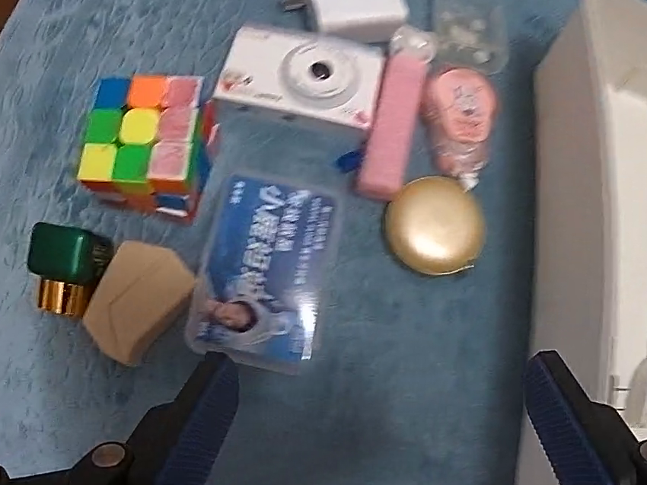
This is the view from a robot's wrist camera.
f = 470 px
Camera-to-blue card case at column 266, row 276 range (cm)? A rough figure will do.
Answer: 21
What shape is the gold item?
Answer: The gold item is round, like a smooth disc.
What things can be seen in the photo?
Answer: Puzzle cube, toy-like camera, card in a clear case, gold compact, pink bar, pink dispenser, tan block, green-capped bottle, white bin
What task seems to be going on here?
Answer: Probably picking up small items, perhaps to put in the bin
